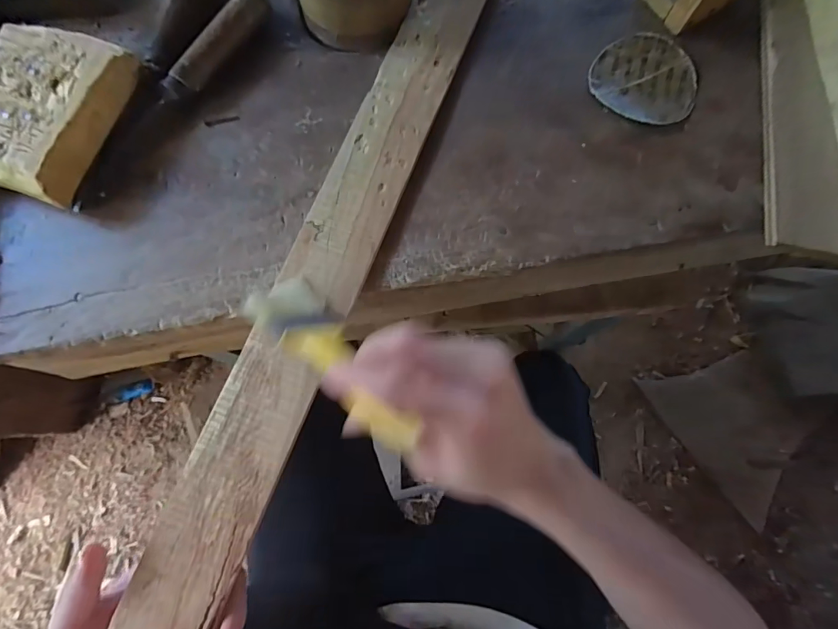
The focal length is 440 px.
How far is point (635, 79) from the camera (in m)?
0.382
